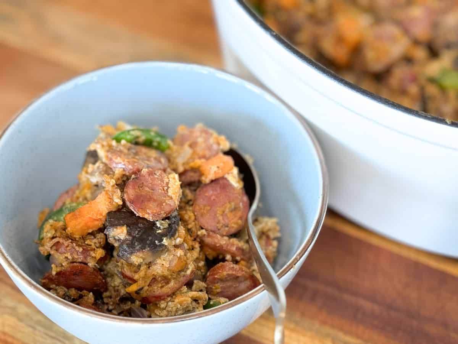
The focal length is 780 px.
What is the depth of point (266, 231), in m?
0.399
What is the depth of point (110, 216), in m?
0.353
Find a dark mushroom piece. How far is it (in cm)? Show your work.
Position in the image: (139, 234)
Edge pixels: (107, 235), (175, 233)
Size in the image = √((175 - 107)² + (235 - 233)²) = 68 px
Actual size ≈ 3.1 cm
Depth = focal length × actual size / size in the image = 780 × 3.1 / 68 = 35.6 cm
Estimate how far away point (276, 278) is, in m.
0.330
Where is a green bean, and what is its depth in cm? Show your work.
Position in the image: (144, 138)
Edge pixels: (115, 135), (168, 142)
Size in the image = √((168 - 115)² + (142 - 135)²) = 53 px
Actual size ≈ 2.7 cm
Depth = focal length × actual size / size in the image = 780 × 2.7 / 53 = 39.7 cm
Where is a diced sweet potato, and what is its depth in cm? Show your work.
Position in the image: (92, 213)
Edge pixels: (66, 232), (120, 193)
Size in the image = √((120 - 66)² + (232 - 193)²) = 67 px
Actual size ≈ 3.0 cm
Depth = focal length × actual size / size in the image = 780 × 3.0 / 67 = 34.9 cm
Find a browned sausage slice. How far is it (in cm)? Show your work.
Position in the image: (76, 278)
Edge pixels: (42, 278), (104, 279)
Size in the image = √((104 - 42)² + (279 - 278)²) = 62 px
Actual size ≈ 2.8 cm
Depth = focal length × actual size / size in the image = 780 × 2.8 / 62 = 35.2 cm
